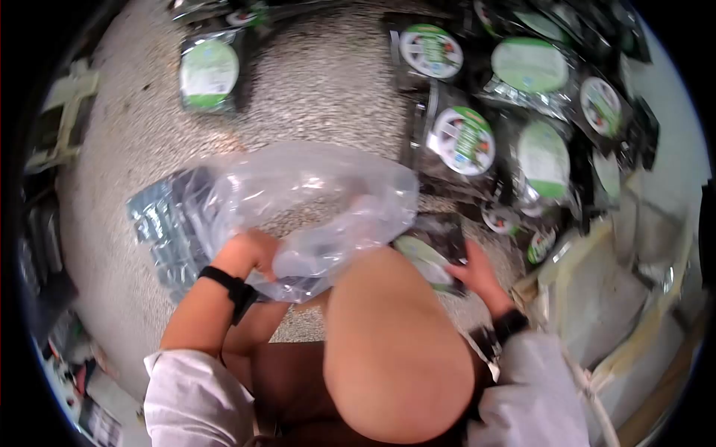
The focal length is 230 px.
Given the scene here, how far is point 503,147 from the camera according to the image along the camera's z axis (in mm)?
376

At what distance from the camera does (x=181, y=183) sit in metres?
0.32

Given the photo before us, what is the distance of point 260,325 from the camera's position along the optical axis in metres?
0.40

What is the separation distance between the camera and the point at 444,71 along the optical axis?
36.8 centimetres

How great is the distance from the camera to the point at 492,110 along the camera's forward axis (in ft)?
1.25

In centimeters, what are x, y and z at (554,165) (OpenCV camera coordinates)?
(38.2, -14.7, 33.7)

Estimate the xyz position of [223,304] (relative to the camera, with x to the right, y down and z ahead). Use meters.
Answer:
(-0.183, 0.086, 0.239)

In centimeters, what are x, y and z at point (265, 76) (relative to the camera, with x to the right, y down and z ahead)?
(-23.3, -36.4, 38.8)

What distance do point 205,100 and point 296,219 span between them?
0.37 meters

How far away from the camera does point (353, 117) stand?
45.9 cm

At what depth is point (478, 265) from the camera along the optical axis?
398 mm

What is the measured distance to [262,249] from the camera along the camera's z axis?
13.78 inches

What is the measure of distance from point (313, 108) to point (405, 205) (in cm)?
30.7

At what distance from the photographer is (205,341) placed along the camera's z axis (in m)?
0.20

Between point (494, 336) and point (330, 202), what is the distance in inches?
18.27
